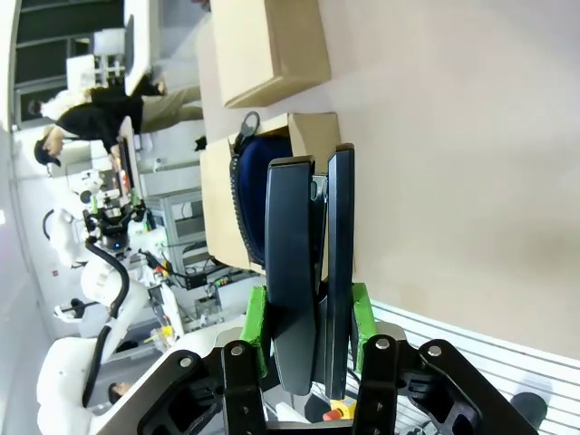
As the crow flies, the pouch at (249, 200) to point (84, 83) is 5007 mm.
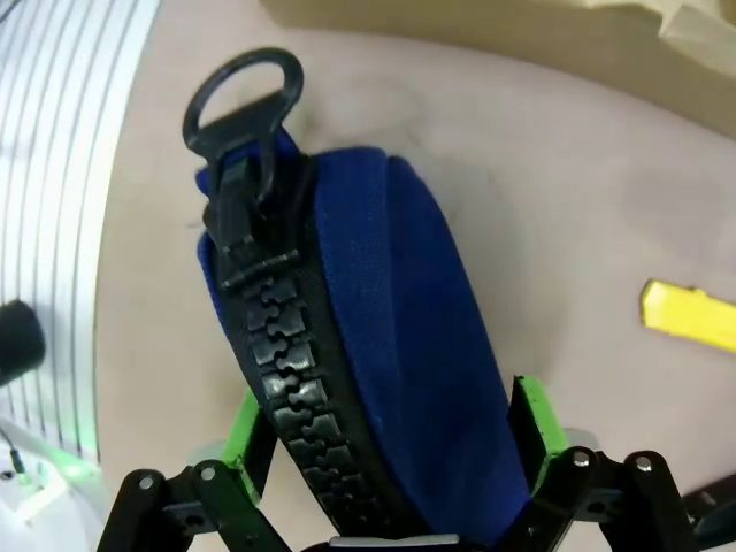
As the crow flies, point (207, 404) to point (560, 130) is 207 mm.
